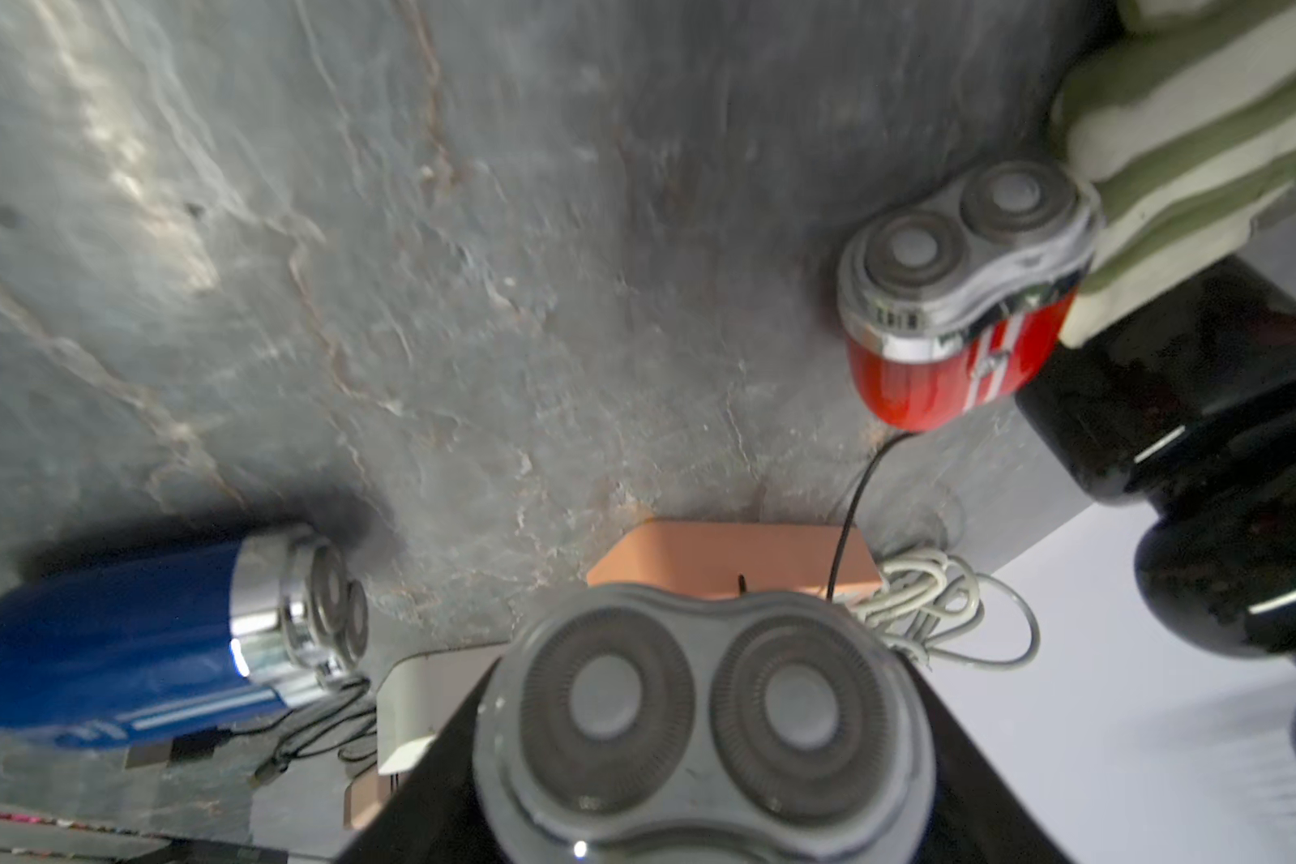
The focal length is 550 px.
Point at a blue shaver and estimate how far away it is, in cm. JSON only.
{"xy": [149, 649], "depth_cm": 11.5}
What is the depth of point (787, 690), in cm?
6.1
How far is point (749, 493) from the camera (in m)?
0.23
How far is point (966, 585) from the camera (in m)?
0.42
